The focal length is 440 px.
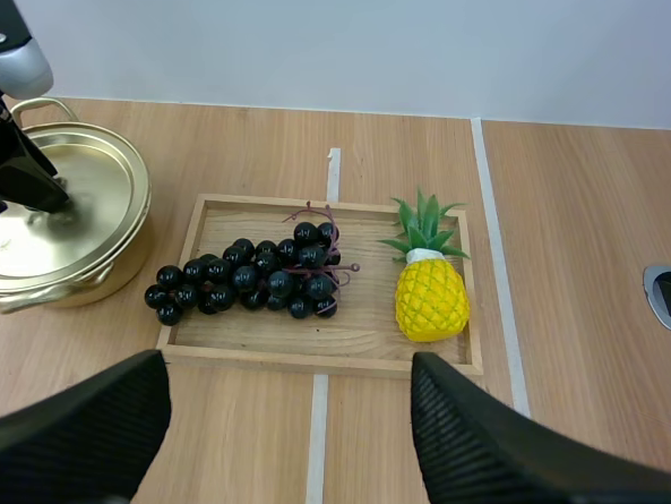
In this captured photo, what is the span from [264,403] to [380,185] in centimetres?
24.7

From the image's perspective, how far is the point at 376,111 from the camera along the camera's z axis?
1.699ft

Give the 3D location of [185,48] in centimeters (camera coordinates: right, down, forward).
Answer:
(-15.7, -21.3, 45.8)

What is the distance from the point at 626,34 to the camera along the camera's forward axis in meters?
0.42

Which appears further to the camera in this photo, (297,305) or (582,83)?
(582,83)

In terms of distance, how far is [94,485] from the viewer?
8.4 centimetres

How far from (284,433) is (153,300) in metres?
0.15

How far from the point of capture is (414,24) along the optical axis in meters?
0.42

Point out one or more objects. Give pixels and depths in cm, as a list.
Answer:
- shallow wooden tray (364, 322): 38.2 cm
- yellow pineapple (432, 299): 33.1 cm

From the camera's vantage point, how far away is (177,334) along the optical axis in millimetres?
373

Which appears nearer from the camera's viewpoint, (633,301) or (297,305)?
(297,305)

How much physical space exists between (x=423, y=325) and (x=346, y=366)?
69 millimetres

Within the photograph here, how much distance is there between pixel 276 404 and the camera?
35.5cm

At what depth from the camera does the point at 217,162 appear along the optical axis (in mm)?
479

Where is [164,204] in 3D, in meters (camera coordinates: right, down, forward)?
(-0.175, -0.049, 0.451)

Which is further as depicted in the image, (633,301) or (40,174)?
(633,301)

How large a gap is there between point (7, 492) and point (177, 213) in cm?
40.5

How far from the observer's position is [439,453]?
0.297 ft
